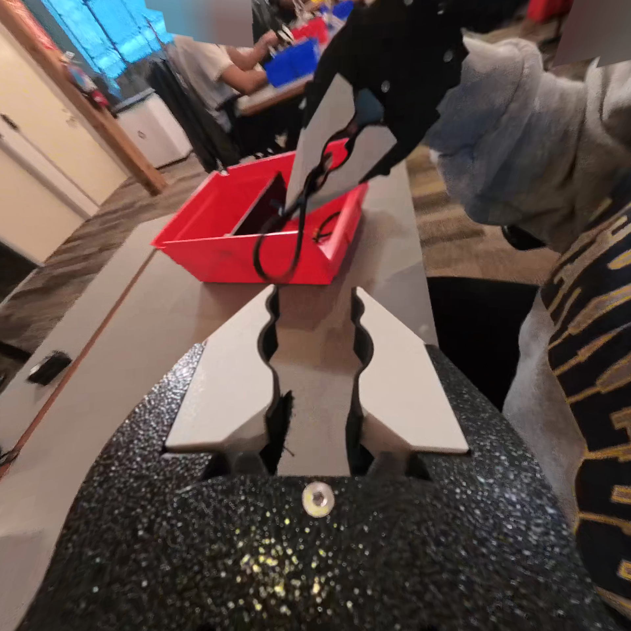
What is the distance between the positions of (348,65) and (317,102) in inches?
1.13

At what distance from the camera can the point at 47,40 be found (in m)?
2.321

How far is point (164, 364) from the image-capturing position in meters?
0.394

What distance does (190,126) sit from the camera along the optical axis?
1.713m

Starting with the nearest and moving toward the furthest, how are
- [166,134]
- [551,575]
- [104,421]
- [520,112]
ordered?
1. [551,575]
2. [520,112]
3. [104,421]
4. [166,134]

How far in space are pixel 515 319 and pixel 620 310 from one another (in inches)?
8.81

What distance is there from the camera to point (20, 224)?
10.018ft

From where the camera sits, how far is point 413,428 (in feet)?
0.218

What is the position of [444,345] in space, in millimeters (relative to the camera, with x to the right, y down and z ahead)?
(194, 46, 399)

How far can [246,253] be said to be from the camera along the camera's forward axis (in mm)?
361

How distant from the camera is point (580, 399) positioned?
0.190 meters

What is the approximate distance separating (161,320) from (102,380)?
12.4cm

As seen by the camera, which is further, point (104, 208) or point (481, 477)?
point (104, 208)

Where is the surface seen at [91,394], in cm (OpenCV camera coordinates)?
(-34.7, 12.2, 41.0)

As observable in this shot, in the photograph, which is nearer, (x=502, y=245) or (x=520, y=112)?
(x=520, y=112)

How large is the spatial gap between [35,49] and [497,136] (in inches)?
155.13

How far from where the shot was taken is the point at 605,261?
0.184 metres
